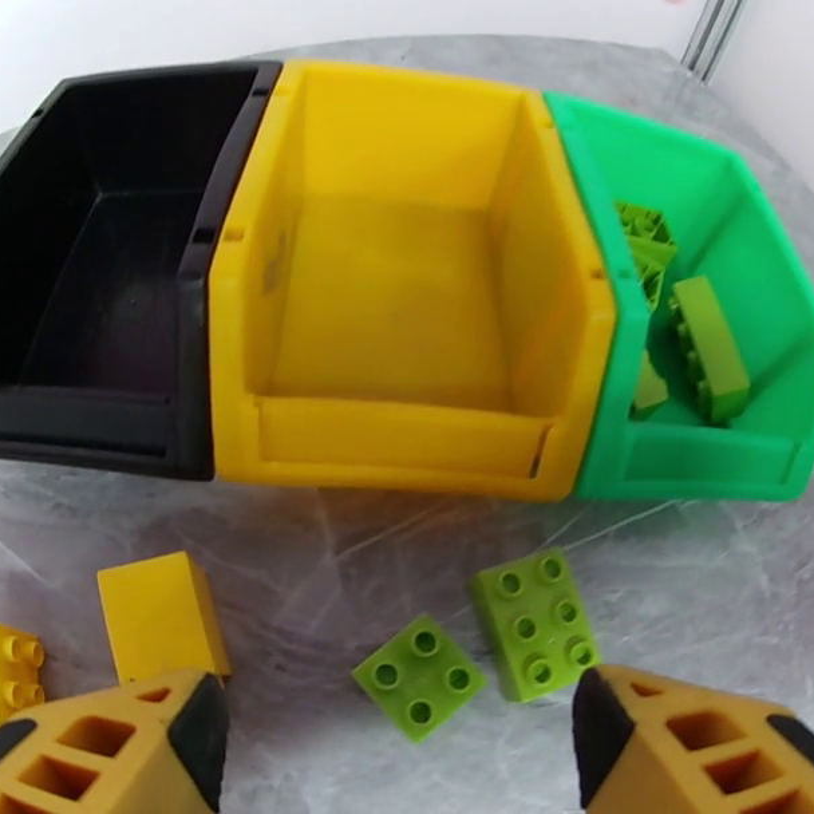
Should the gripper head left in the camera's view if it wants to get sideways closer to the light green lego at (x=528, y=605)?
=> no
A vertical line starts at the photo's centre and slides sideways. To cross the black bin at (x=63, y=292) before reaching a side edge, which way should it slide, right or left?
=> left
